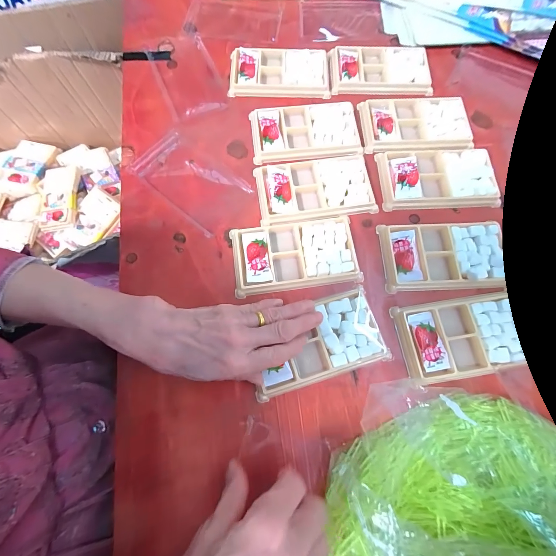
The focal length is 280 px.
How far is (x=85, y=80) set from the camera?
53.8 cm

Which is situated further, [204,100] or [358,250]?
[204,100]

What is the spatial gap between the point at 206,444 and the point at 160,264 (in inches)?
7.42

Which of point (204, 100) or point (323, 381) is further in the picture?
point (204, 100)

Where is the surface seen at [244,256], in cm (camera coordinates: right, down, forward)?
(-3.6, -2.3, 30.1)

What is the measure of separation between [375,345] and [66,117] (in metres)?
0.766

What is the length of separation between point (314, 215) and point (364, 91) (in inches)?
8.13

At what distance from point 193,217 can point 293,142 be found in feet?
0.524

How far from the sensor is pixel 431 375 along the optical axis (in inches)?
10.56

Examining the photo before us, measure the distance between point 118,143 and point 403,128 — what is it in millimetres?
644

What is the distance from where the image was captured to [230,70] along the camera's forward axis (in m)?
0.389

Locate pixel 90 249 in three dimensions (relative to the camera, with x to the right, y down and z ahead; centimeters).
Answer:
(-25.6, -3.9, 38.3)

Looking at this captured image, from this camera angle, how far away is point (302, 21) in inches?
17.19

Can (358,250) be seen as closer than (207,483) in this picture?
No

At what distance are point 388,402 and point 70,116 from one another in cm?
80.1

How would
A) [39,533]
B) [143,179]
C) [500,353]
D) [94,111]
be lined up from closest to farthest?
1. [39,533]
2. [500,353]
3. [143,179]
4. [94,111]

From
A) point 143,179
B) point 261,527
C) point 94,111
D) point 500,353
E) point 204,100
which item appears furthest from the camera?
point 94,111

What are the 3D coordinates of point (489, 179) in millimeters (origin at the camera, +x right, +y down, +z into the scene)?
(253, -118, 335)

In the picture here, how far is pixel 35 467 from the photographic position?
0.217 m

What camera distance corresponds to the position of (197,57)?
405mm

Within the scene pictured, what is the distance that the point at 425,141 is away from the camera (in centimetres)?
34.9

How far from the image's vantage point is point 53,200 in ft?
1.839

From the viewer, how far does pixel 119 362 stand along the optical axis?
0.291 meters
